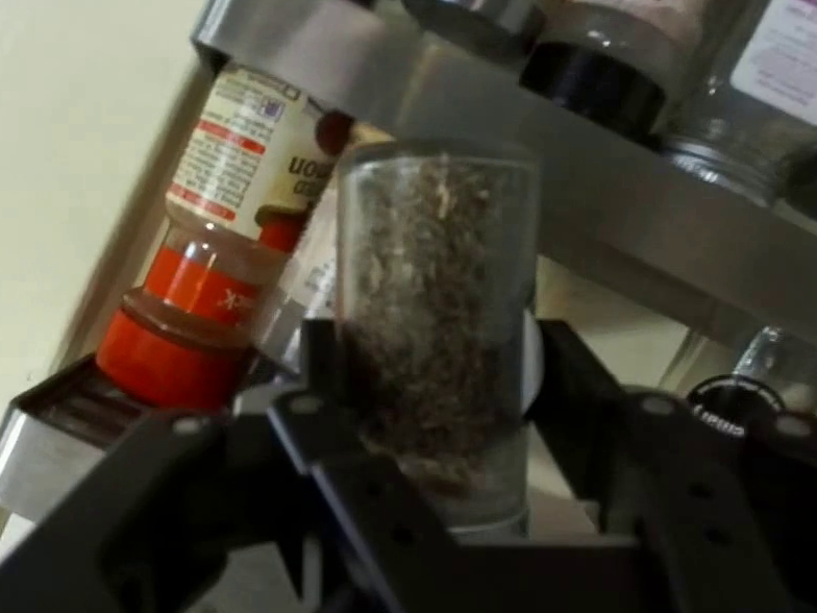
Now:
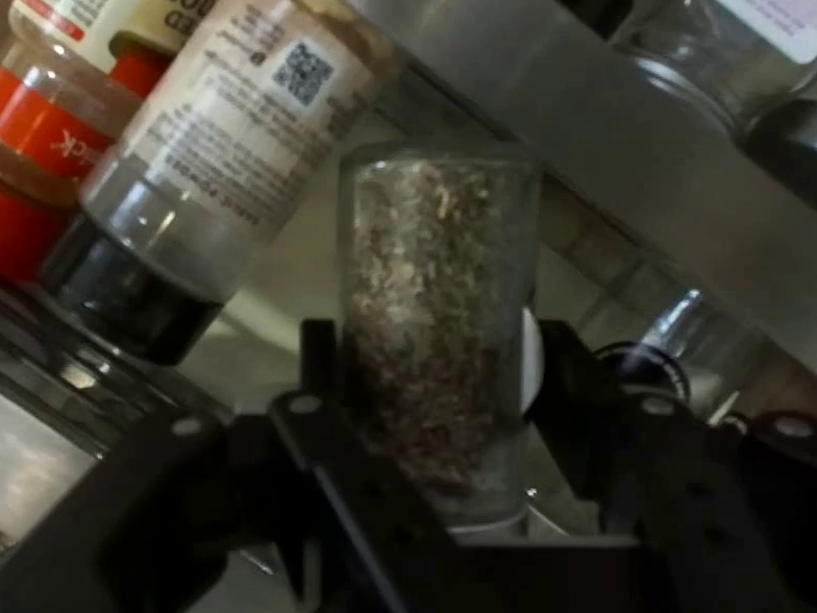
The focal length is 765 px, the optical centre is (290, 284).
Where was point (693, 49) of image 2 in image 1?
[723, 129]
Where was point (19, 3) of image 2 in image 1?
[171, 195]
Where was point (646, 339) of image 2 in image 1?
[738, 369]
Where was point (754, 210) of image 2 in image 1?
[809, 263]
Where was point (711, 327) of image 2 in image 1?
[788, 349]
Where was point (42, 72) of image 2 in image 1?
[198, 246]
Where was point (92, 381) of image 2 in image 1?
hidden
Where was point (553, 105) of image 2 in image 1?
[628, 212]
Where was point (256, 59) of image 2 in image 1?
hidden
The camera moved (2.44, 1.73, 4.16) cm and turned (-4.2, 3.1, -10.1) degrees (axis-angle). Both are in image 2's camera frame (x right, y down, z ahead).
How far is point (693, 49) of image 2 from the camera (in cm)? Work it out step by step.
Match in image 1: (723, 129)
Lens distortion: small
With the camera's turn undone = (723, 129) rotated by (4.2, -3.1, 10.1) degrees = (700, 150)
Shift in y = 150 - 49 = 101 px
Pixels from centre = 150 - 284 = -134 px
Depth = (focal length · move down - pixels from centre · move ahead) / shift = (765 · 1.73 - (-134) · 4.16) / 101 = (1323.45 - (-557.44)) / 101 = 1880.89 / 101 = 18.6 cm
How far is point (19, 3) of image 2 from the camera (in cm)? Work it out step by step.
Match in image 1: (171, 195)
Lens distortion: small
With the camera's turn undone = (171, 195) rotated by (4.2, -3.1, 10.1) degrees = (150, 113)
Shift in x = 150 - 19 = 131 px
Pixels from centre = 150 - 290 = -140 px
Depth = (focal length · move right - pixels from centre · move ahead) / shift = (765 · 2.44 - (-140) · 4.16) / 131 = (1866.6 - (-582.4)) / 131 = 2449 / 131 = 18.7 cm
